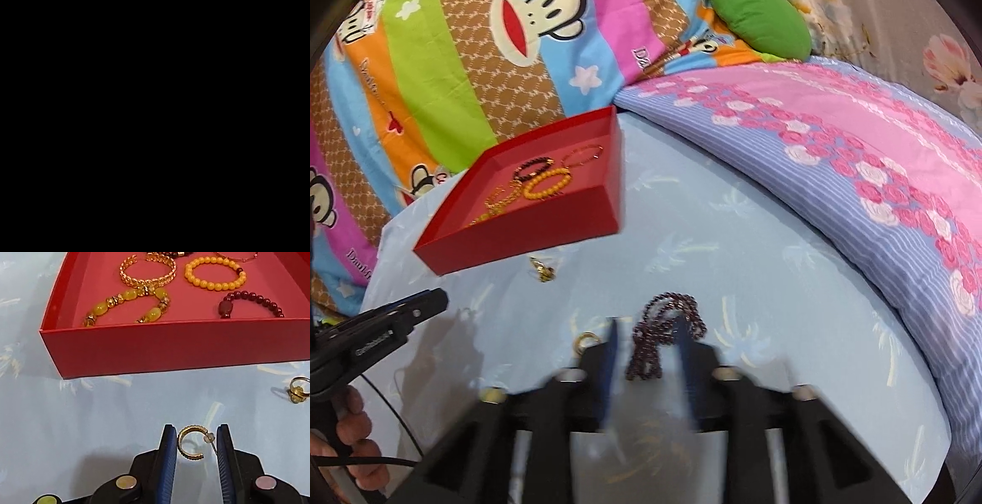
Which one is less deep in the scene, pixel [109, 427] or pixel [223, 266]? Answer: That's pixel [109, 427].
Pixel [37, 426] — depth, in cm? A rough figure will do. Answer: The depth is 17 centimetres.
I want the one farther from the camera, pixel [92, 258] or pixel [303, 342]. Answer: Pixel [92, 258] is further.
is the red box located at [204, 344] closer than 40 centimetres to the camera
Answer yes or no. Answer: Yes.
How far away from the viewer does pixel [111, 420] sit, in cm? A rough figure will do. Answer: Somewhere near 17 centimetres.
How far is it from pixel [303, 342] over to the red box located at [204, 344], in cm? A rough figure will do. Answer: It's about 8 centimetres.
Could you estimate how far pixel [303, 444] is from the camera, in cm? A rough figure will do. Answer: Maybe 16 centimetres.
